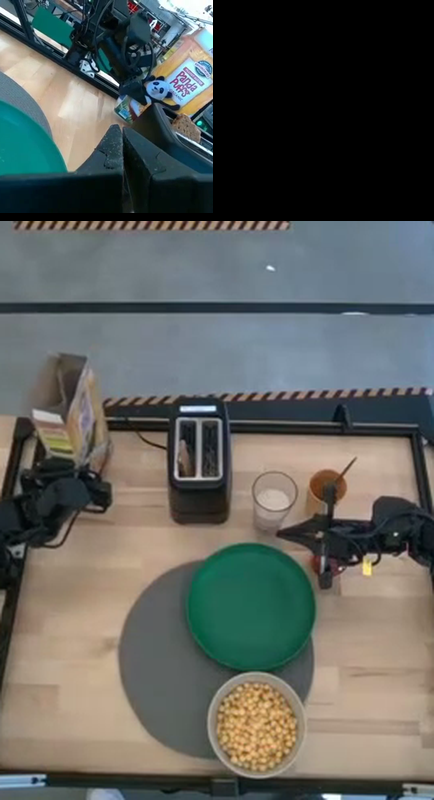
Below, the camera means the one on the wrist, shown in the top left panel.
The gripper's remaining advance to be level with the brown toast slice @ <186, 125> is 18.6 centimeters.
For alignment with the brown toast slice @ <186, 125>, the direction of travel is right.
